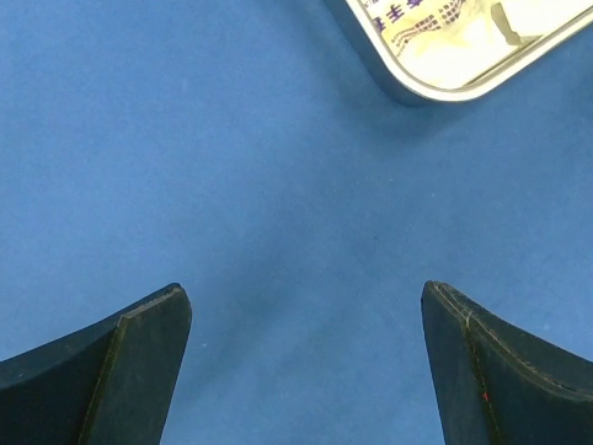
estimated depth of the spot at pixel (143, 255) - 21.7 centimetres
range to the spot at pixel (217, 102) - 21.8 centimetres
Distance (the spot at pixel (509, 430), the spot at pixel (143, 255)) - 17.5 centimetres
which farther the spot at pixel (97, 30) vs the spot at pixel (509, 430) - the spot at pixel (97, 30)
